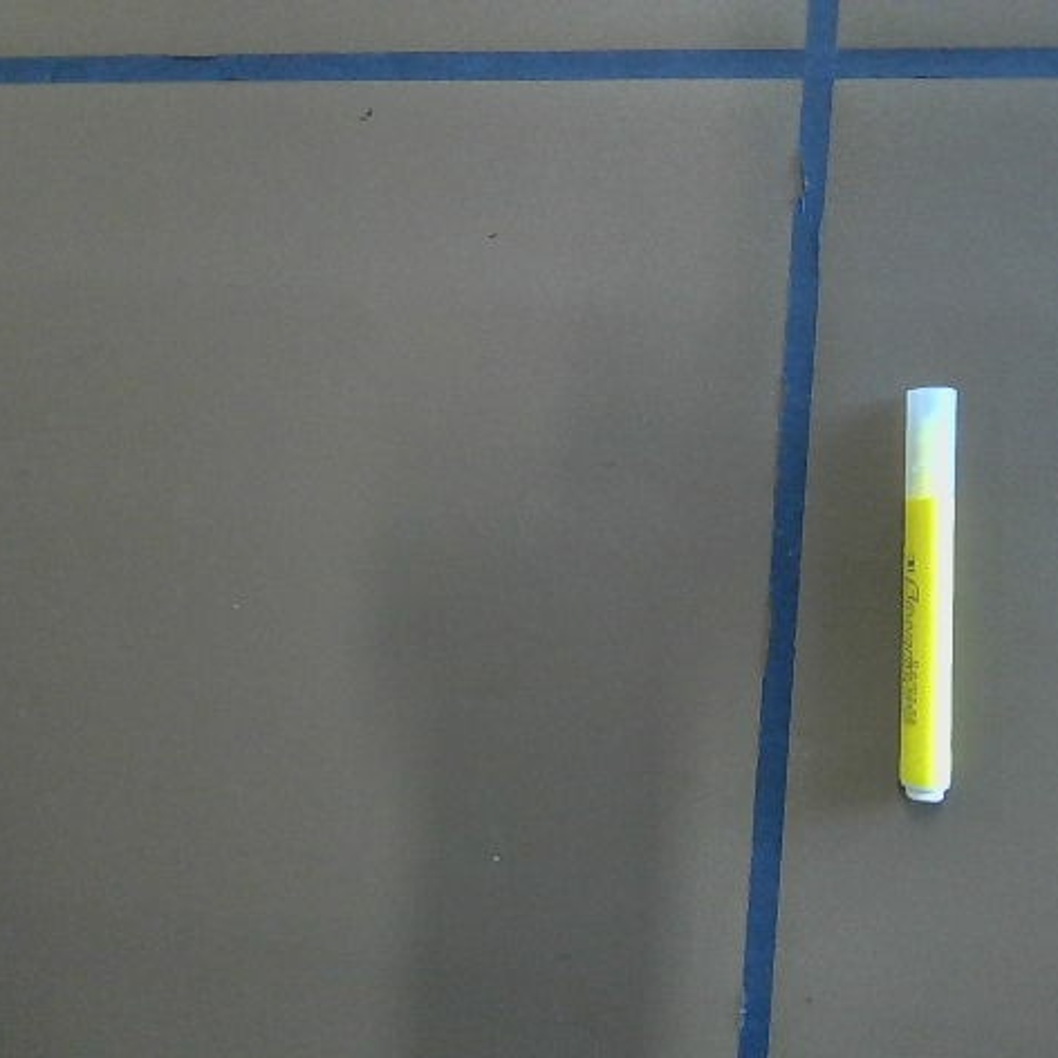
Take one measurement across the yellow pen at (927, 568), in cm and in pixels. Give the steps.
Physical size ≈ 13.2 cm
Opposite edges: (925, 801), (930, 389)
Apparent size = √((930 − 925)² + (801 − 389)²) = 412 px
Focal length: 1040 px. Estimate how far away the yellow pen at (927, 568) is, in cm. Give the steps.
Distance = focal length × physical size ÷ apparent size = 1040 × 13.2 ÷ 412 = 33.3 cm
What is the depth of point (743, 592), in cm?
35.3
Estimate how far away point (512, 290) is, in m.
0.365
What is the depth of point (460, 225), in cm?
36.8
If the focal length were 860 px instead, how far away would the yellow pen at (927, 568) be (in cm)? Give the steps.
Distance = focal length × physical size ÷ apparent size = 860 × 13.2 ÷ 412 = 27.6 cm
